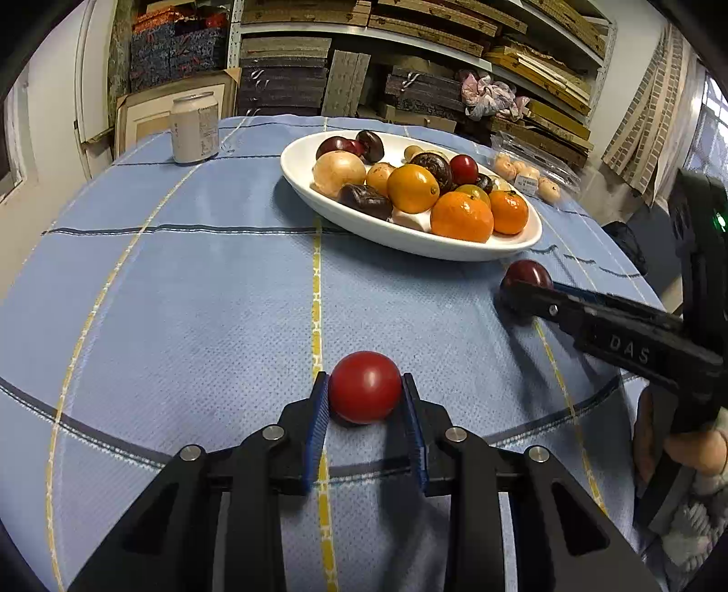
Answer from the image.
foreground pick, the small red tomato at column 365, row 387 vs the plum at column 528, row 272	small red tomato
required jaw opening for the small red tomato at column 365, row 387 (mm)	30
measured distance the plum at column 528, row 272 to the small red tomato at column 365, row 387 (mm)	135
